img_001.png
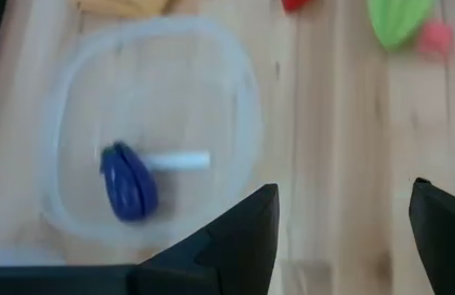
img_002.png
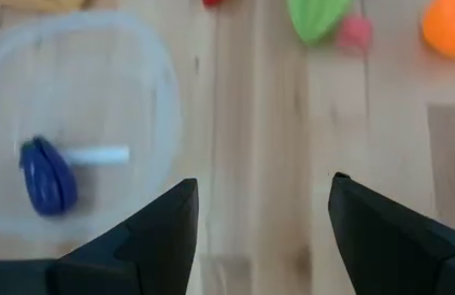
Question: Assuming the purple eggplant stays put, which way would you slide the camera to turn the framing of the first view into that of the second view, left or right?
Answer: right

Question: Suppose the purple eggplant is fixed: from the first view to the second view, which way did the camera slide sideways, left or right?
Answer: right

